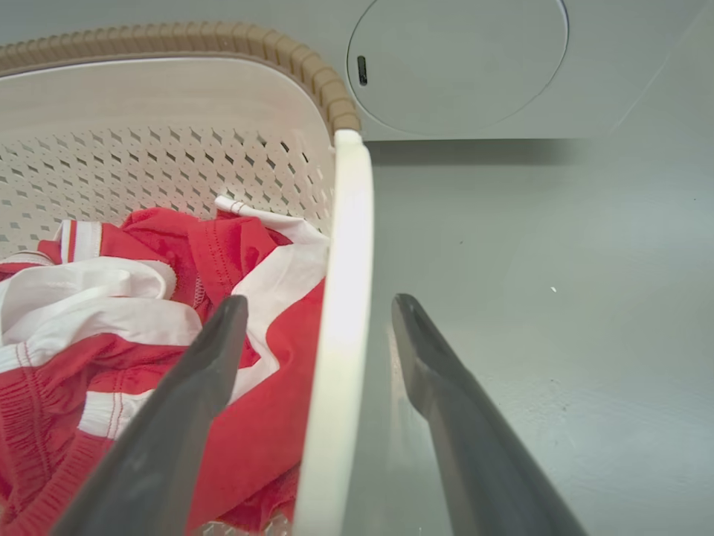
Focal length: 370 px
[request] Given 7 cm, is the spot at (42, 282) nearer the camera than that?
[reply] no
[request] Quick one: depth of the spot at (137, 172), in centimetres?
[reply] 22.4 cm
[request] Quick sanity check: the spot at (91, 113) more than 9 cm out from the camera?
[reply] yes
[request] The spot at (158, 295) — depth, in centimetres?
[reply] 19.7 cm
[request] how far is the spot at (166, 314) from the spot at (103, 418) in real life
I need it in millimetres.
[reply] 58 mm
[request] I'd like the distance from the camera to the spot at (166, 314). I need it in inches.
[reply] 7.5 in
